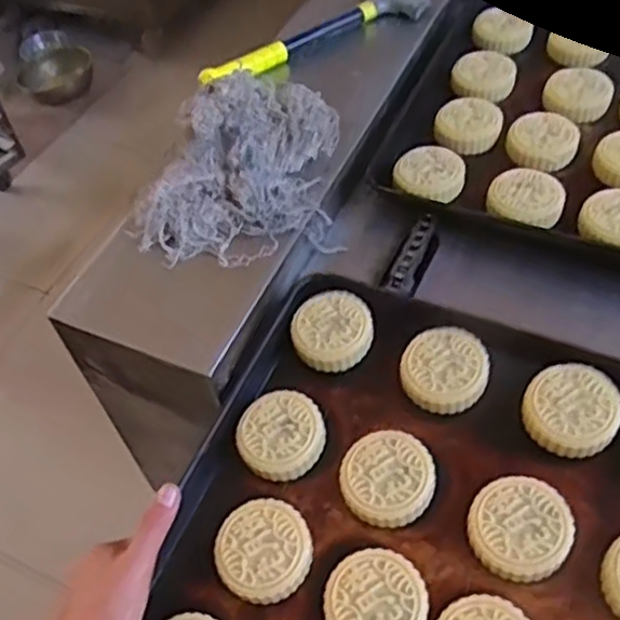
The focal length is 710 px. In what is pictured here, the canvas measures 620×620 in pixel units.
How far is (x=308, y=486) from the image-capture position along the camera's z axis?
22.71 inches

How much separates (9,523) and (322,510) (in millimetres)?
1218

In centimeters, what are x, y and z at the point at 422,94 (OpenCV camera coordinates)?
(13.1, -25.1, 83.1)

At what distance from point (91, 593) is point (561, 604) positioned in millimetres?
323

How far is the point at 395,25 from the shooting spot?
35.32 inches

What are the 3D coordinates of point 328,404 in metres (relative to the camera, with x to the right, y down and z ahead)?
(0.016, 0.081, 0.614)

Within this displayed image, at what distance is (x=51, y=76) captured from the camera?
2.427 m

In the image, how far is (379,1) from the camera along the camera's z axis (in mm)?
893

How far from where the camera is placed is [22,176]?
2261 mm

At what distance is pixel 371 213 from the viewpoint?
78.7 centimetres

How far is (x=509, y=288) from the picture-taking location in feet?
2.240

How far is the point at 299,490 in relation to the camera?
57.4cm

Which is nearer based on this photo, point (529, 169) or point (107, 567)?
point (107, 567)

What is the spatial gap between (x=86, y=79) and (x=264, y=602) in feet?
7.629

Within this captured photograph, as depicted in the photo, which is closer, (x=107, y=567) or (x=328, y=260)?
(x=107, y=567)

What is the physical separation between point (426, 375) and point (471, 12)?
541 mm

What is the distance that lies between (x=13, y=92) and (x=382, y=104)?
197.0 centimetres

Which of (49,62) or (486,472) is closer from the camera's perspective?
(486,472)

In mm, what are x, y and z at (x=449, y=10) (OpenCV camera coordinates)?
(176, -377, 898)

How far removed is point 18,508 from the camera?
1544 mm

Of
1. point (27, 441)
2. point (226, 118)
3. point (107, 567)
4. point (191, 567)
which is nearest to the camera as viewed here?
point (107, 567)

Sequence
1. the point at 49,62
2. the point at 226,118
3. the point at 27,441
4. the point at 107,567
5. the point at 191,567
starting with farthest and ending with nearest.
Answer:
1. the point at 49,62
2. the point at 27,441
3. the point at 226,118
4. the point at 191,567
5. the point at 107,567

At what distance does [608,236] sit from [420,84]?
29.2cm
